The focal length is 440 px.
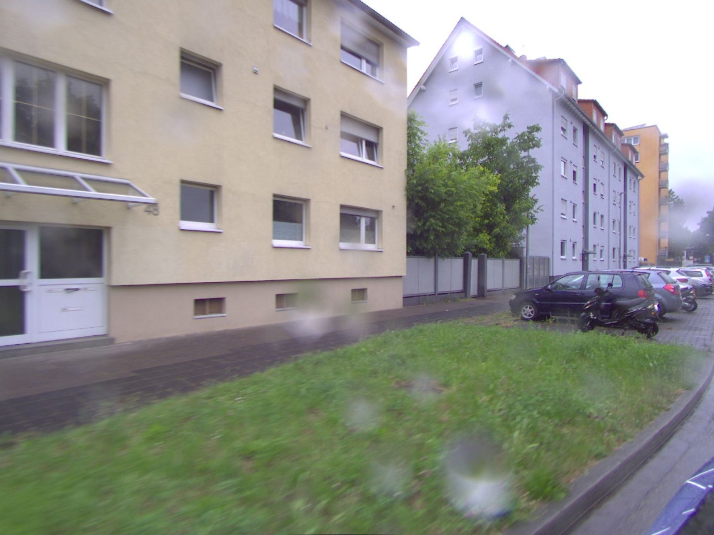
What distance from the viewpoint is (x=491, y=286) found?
845 inches

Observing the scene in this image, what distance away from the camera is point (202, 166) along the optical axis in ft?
30.7

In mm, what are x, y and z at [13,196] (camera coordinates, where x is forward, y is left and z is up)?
(6827, 5425, 1079)

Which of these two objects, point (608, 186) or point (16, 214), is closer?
point (16, 214)

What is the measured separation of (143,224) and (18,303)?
239cm

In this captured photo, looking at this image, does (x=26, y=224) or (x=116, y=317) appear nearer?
(x=26, y=224)

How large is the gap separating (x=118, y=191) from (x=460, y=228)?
44.5ft

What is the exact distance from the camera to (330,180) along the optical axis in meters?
12.5

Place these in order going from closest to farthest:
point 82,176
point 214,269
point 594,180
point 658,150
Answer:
point 82,176
point 214,269
point 594,180
point 658,150

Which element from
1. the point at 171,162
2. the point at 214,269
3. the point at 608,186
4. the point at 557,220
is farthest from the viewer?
the point at 608,186

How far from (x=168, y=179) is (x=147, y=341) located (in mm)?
3091

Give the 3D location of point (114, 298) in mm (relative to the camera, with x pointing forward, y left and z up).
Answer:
(8132, 4529, -562)

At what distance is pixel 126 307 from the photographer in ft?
27.3

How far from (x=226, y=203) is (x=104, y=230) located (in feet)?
8.59

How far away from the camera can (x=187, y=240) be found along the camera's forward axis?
9124 mm

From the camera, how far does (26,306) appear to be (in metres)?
7.11

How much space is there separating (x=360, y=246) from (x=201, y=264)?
5686mm

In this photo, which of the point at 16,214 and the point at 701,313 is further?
the point at 701,313

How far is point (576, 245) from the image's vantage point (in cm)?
3369

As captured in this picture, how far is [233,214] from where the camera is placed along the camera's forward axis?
1001 centimetres

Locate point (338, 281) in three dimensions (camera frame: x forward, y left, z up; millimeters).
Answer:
(12943, 540, -409)

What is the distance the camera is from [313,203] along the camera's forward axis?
39.2 ft

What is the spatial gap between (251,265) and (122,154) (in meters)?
3.56
